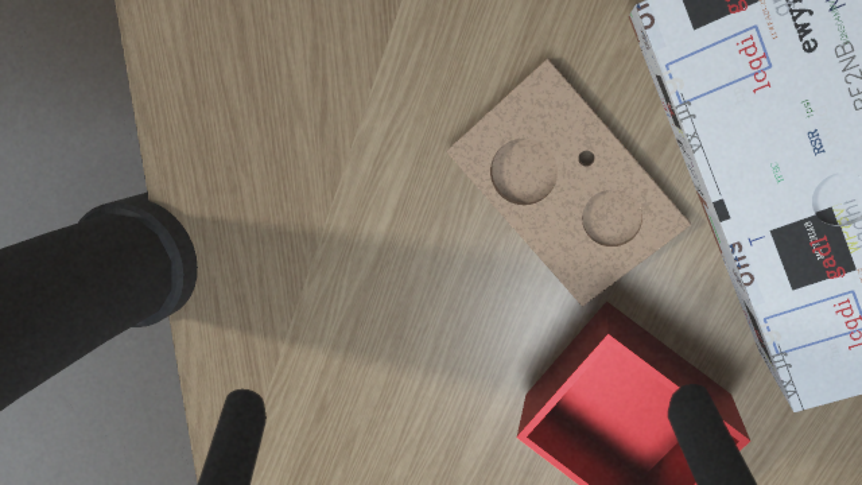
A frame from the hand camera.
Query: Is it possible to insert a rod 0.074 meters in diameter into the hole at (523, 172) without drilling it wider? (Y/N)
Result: N.
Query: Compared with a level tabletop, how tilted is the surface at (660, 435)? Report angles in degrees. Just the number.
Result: 0
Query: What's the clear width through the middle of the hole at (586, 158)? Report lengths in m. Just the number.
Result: 0.009
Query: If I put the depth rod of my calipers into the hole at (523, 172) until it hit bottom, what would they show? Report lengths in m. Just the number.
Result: 0.008
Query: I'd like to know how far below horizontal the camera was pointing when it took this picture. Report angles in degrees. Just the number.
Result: 71
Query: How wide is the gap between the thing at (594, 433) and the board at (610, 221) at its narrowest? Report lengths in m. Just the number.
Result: 0.009
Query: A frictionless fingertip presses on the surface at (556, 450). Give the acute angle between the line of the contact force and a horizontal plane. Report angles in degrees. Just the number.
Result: 1
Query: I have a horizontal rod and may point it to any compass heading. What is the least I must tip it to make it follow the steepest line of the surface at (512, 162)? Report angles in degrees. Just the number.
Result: 0
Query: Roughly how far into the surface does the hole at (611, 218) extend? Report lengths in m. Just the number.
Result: 0.006
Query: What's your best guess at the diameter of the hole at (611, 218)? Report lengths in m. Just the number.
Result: 0.034
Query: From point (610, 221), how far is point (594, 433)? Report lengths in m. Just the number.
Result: 0.140
